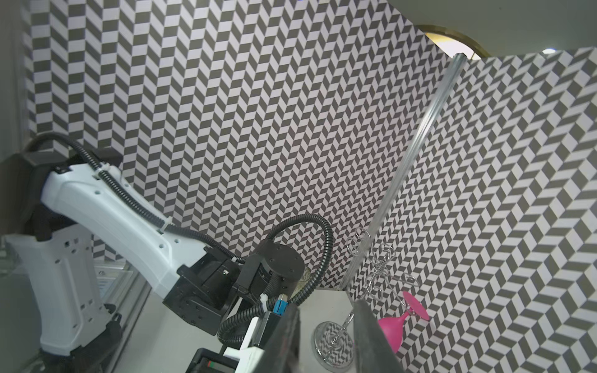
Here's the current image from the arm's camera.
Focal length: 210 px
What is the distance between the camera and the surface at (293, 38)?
0.517 m

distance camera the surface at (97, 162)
0.275 m

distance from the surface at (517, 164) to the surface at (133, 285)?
1.053 m

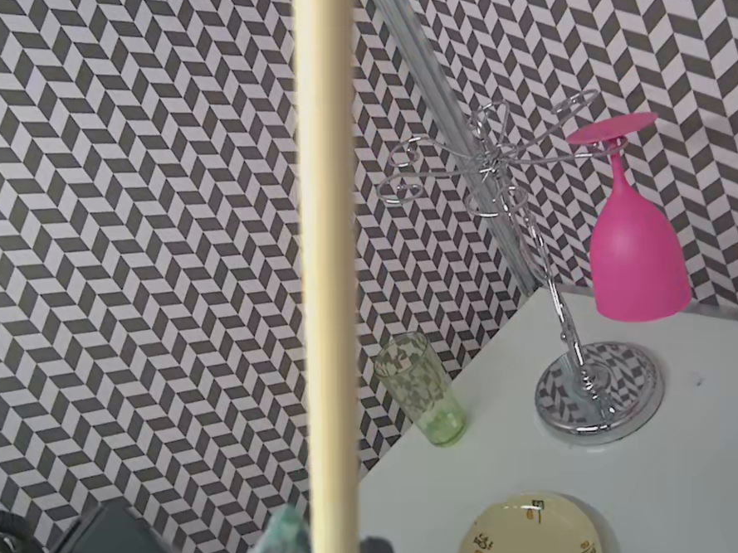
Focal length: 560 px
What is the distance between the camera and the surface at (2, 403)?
0.599 m

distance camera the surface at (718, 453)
0.595 m

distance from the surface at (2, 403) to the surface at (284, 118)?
0.474 m

